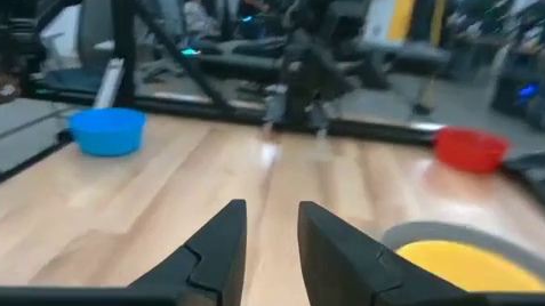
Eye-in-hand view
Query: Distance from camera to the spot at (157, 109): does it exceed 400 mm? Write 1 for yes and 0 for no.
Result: 1
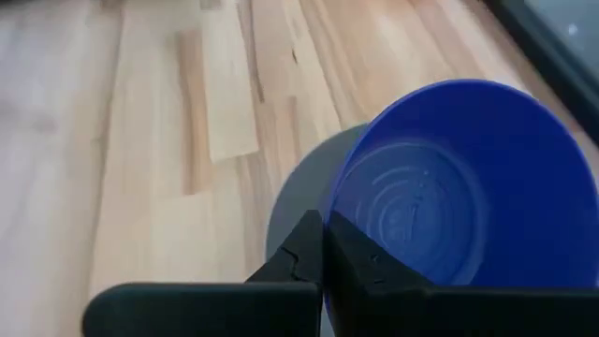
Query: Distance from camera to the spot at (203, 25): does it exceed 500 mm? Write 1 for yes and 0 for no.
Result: 0
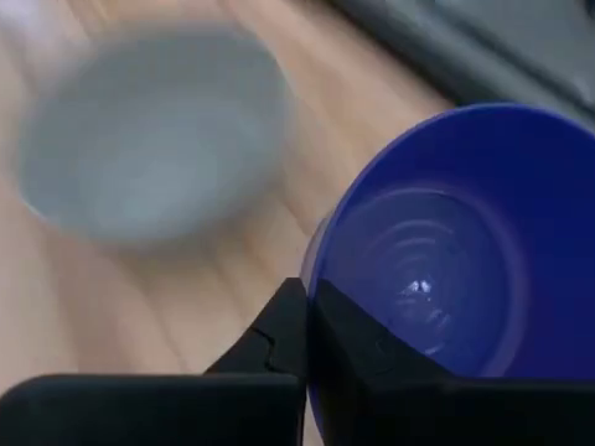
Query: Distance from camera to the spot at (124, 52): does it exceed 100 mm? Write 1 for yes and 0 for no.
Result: 1
